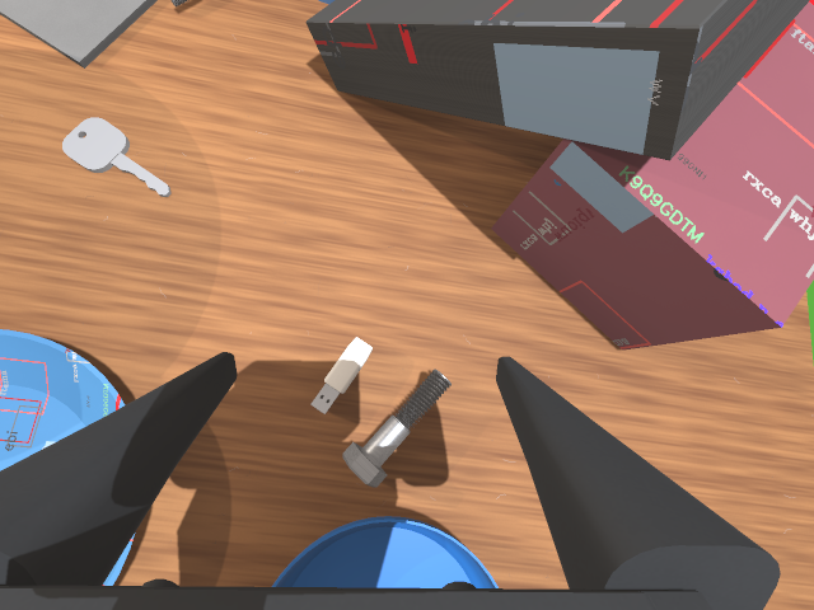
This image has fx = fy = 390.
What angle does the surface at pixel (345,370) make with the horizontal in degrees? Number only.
0

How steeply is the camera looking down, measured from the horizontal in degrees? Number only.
76

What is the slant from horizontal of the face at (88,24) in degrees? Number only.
0

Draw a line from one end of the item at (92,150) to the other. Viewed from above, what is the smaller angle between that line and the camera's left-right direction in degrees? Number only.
34

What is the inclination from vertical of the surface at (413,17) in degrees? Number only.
55

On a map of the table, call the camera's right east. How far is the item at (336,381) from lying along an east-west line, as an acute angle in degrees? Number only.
56

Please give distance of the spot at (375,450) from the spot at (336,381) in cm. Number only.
3.6

